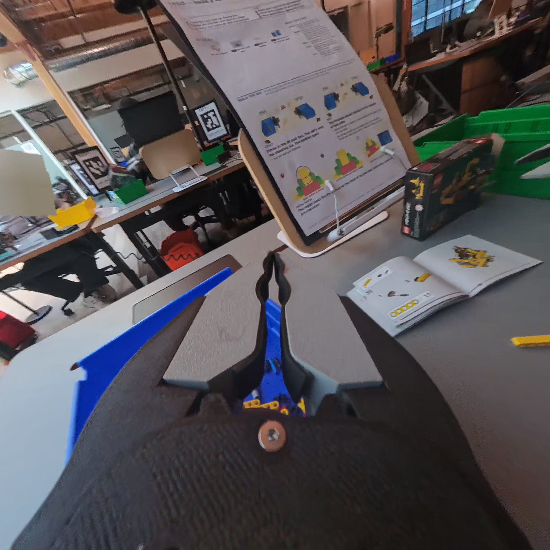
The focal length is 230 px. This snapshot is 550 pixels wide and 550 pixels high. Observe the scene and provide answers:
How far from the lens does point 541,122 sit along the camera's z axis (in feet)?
1.607

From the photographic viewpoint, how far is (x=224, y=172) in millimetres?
1562

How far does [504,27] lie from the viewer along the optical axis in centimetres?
234.3

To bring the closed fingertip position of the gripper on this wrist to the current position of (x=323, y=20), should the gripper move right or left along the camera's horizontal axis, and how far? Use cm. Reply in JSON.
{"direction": "right", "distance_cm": 9.1}

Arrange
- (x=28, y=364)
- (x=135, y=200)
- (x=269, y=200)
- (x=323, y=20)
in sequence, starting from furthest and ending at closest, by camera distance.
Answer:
(x=135, y=200) → (x=28, y=364) → (x=323, y=20) → (x=269, y=200)

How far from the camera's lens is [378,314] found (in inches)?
12.60

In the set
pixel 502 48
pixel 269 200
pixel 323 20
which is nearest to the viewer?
pixel 269 200

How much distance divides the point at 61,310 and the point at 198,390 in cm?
311.4

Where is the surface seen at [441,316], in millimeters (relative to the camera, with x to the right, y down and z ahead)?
(213, 53, 296)

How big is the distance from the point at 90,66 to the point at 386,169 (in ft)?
23.440

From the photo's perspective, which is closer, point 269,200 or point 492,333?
point 492,333

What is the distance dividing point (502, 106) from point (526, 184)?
13.106 feet

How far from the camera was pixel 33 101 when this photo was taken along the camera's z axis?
185.76 inches

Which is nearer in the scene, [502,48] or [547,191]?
[547,191]

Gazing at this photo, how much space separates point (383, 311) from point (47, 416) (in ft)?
1.718

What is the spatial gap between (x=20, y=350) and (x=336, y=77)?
2.859 m

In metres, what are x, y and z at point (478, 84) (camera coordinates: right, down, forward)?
(2.385, -2.230, 2.708)

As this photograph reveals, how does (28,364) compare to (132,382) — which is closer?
(132,382)

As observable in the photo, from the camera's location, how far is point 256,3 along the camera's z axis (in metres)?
0.407

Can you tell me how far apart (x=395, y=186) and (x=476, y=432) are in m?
0.393

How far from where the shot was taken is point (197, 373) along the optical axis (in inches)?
2.62

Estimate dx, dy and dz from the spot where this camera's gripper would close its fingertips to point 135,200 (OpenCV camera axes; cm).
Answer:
(-97.9, -51.0, 147.3)

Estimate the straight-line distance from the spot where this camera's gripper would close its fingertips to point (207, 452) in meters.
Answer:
0.118

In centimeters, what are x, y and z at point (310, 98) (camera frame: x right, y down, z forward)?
(6.0, -29.7, 38.8)

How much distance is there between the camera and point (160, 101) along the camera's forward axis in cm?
119.4

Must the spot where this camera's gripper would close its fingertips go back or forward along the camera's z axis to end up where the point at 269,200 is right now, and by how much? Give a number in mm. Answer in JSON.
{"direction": "forward", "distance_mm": 210}

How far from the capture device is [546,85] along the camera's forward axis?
737mm
